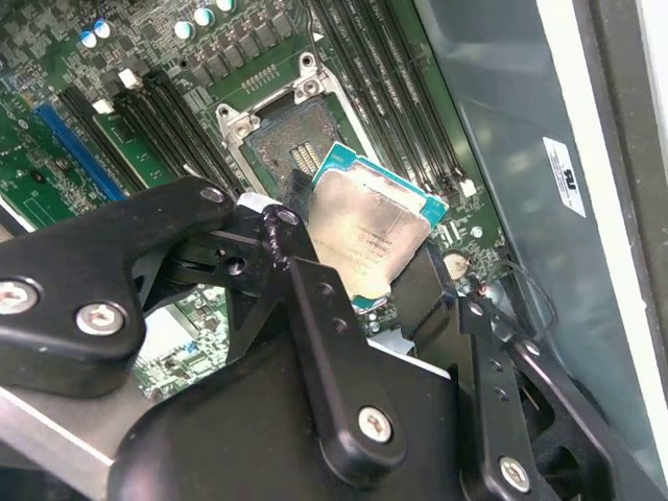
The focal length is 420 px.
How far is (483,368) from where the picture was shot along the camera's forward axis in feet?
0.307

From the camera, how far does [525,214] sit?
222 millimetres

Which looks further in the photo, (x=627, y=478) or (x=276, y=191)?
(x=276, y=191)

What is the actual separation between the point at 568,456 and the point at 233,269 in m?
0.094

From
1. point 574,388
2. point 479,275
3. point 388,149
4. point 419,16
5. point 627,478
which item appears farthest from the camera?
point 479,275

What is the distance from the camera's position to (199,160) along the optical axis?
0.823ft

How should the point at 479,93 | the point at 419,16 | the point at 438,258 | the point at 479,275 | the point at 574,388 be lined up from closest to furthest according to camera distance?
the point at 574,388 < the point at 438,258 < the point at 479,93 < the point at 419,16 < the point at 479,275

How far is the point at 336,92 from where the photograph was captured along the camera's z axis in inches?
9.39

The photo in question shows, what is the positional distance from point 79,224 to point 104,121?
0.565 feet

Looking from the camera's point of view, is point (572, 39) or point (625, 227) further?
point (625, 227)

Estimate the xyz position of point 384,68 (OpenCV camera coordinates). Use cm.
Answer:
(3.0, -10.1, 23.3)

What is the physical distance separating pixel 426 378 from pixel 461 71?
0.562 ft

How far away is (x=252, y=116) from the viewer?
24.2 cm

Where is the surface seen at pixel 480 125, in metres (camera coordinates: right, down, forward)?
(0.080, -0.066, 0.223)

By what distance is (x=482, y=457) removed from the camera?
7.1 cm

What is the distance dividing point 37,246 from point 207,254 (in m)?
0.040

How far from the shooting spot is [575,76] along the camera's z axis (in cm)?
9.7

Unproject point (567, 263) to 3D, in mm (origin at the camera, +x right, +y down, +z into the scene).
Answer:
(112, 8, 195)

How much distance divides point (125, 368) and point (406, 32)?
0.226m

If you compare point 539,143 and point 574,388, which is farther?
point 539,143

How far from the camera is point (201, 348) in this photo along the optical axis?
1.049ft

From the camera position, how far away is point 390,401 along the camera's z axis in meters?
0.070

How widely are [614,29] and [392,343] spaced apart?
279mm
